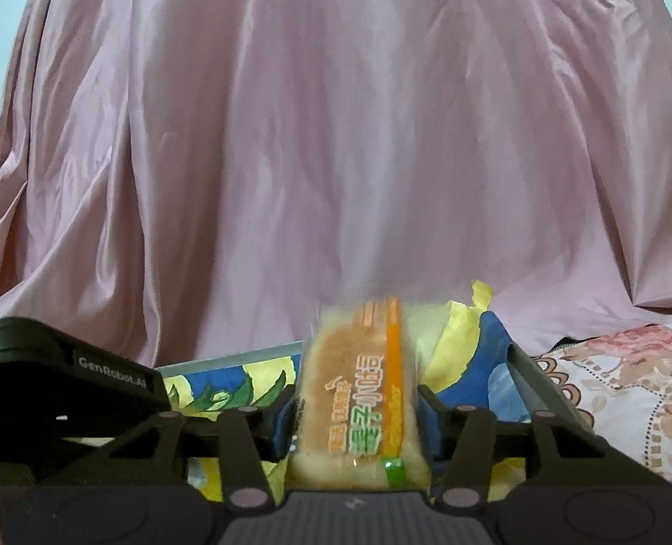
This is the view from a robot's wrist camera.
1. The floral bedsheet at (654, 406) further away than the surface at (123, 213)?
nope
2. Could you estimate how far the orange-striped bread packet at (356, 396) is from the camera in m?
approximately 0.110 metres
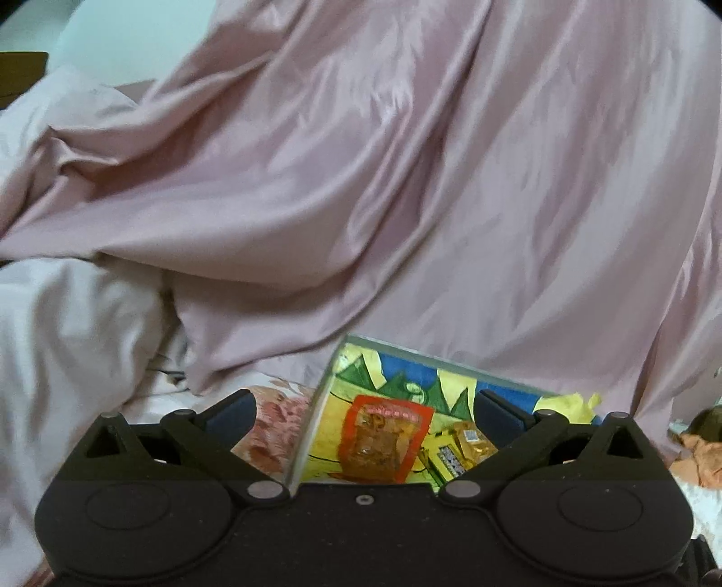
3. The red packet at (384, 436) further away than the surface at (561, 242)?
nope
4. Could you estimate how far the surface at (172, 341) is from the camera in m?
approximately 0.318 metres
